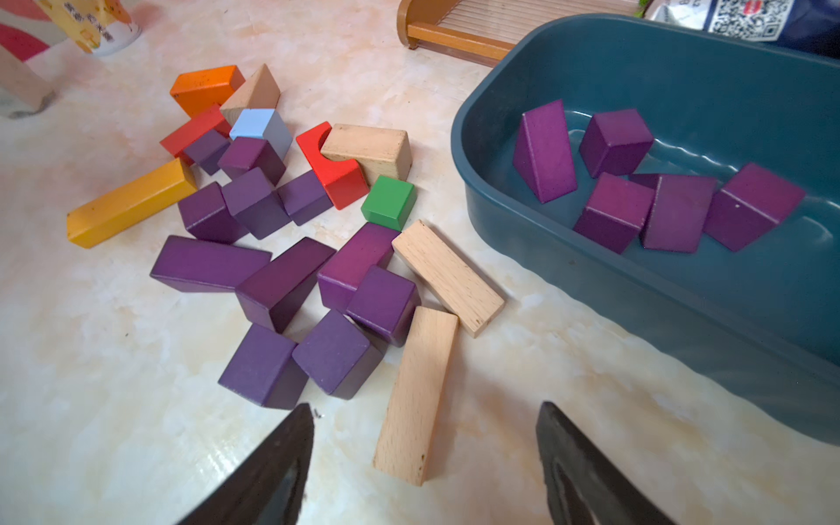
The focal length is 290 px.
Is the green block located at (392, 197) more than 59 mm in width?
No
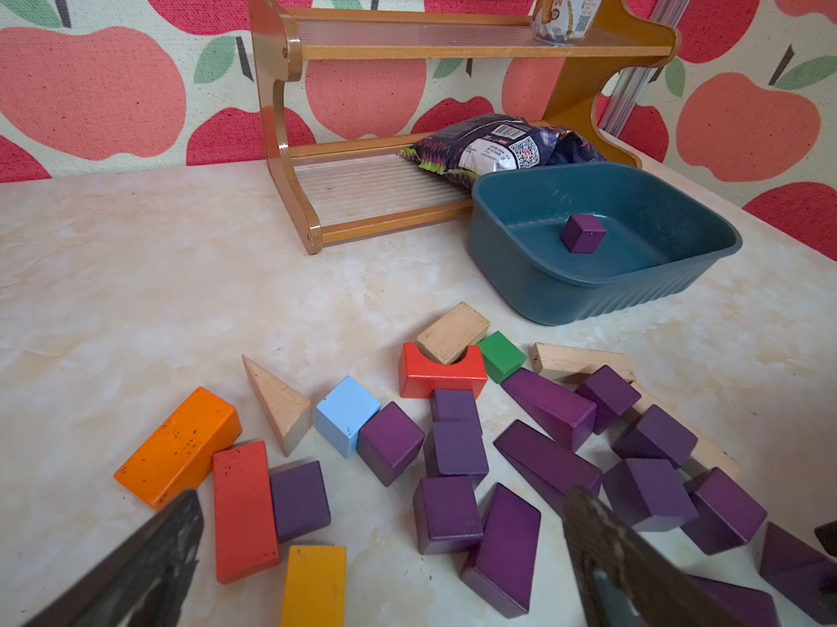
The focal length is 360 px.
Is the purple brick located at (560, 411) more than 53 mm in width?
No
